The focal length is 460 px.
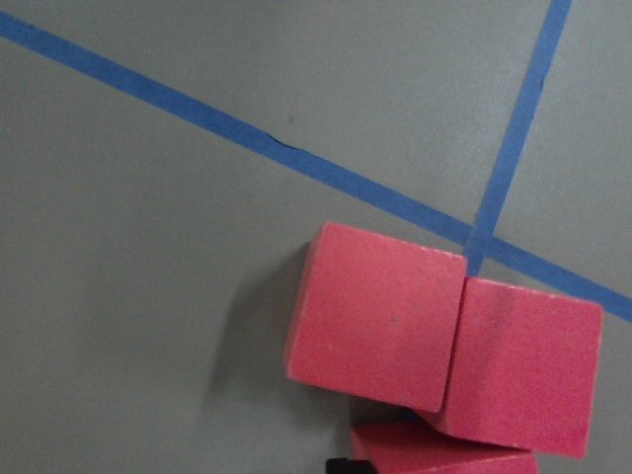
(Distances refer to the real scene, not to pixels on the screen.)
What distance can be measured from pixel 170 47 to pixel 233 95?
3.4 cm

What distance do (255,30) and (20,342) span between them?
0.162 m

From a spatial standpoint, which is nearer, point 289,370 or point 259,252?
point 289,370

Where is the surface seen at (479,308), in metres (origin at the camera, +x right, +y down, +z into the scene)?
(0.053, 0.023, 0.149)

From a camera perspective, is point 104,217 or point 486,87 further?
point 486,87

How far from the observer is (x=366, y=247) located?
147 mm

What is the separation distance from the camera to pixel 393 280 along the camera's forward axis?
0.147 m

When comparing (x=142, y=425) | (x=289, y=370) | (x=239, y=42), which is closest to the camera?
(x=289, y=370)

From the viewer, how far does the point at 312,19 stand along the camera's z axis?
20.7cm

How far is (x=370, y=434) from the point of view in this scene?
0.583 feet

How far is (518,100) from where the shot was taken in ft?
0.696

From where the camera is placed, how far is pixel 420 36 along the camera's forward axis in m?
0.211

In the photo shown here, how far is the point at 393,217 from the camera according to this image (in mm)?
200

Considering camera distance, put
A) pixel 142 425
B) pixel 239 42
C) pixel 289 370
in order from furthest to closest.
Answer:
pixel 239 42
pixel 142 425
pixel 289 370

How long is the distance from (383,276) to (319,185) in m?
0.066

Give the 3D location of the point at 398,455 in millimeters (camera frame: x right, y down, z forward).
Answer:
(28, 74, 156)

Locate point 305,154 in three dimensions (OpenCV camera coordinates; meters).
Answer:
(-0.005, -0.037, 0.199)

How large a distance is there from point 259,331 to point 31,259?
96 millimetres

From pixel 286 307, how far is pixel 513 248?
0.339 feet

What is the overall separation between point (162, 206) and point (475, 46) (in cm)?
15.9

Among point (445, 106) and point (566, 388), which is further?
point (445, 106)

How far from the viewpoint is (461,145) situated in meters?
0.207

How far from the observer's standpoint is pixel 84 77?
0.635ft
